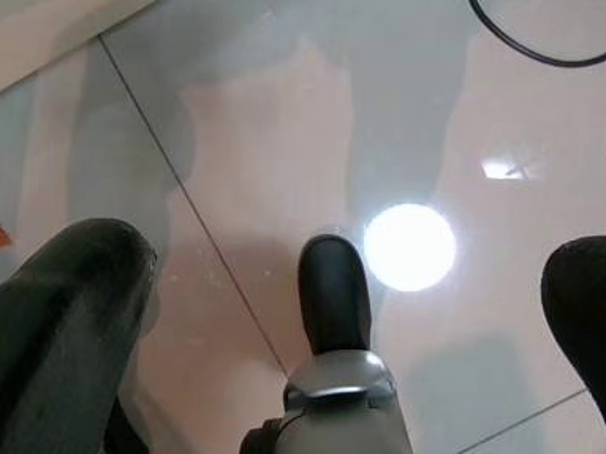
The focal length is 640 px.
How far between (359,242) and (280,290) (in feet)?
0.317

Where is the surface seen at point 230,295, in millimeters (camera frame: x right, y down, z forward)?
(-77, 71, 663)

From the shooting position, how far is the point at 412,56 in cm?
62.1

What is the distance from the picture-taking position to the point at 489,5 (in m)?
0.617

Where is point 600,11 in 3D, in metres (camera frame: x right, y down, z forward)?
(0.289, -0.210, 0.611)

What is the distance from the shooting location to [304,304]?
66.0 centimetres

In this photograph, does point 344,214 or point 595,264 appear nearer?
point 595,264

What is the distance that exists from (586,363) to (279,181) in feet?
1.810

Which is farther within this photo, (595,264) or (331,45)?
(331,45)

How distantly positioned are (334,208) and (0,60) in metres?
0.329

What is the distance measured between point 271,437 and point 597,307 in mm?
313

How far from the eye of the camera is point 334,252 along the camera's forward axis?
64.8 centimetres

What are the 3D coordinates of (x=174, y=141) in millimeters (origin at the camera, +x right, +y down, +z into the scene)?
(-130, -86, 634)

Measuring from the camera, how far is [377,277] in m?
0.662

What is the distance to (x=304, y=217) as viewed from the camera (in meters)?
0.646

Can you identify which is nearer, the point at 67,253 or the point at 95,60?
the point at 67,253

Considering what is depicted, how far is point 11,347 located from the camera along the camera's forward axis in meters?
0.065

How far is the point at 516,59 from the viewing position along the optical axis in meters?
0.620

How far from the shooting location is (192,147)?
63.5cm

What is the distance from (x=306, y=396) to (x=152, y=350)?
11.40 inches

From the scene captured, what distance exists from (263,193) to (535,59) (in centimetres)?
30.1
